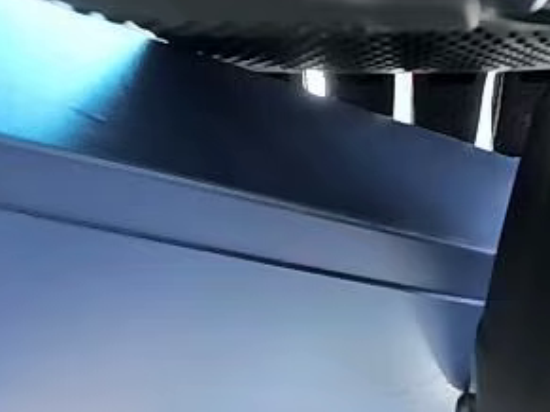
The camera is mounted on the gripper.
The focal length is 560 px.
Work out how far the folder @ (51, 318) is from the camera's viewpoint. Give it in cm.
Approximately 9.7 cm.
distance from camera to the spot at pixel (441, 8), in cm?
Approximately 5.4 cm.
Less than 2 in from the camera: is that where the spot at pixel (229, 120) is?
No.
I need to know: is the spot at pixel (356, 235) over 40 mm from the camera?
Yes.
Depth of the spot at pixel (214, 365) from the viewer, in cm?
Approximately 9.9 cm.
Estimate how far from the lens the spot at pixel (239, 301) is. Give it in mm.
Approximately 88 mm.
